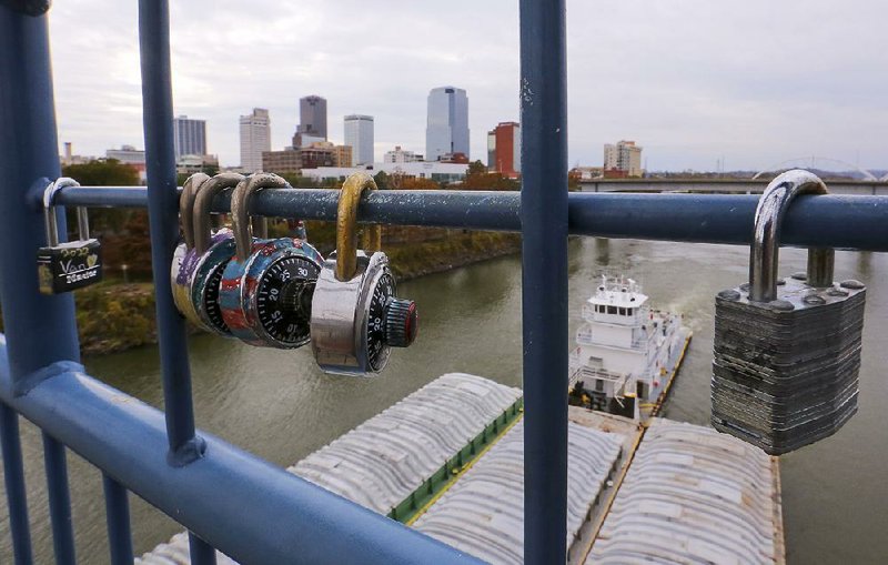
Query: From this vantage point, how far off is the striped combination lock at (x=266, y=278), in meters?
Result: Approx. 0.353 meters
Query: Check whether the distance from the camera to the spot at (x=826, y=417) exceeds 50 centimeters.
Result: No
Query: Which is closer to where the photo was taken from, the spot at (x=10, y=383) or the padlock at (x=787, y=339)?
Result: The padlock at (x=787, y=339)
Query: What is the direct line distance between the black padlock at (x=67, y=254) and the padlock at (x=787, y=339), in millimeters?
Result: Approx. 398 millimeters
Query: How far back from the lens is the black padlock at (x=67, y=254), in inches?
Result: Approx. 19.1 inches
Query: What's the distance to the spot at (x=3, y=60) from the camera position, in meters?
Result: Approx. 0.468 meters
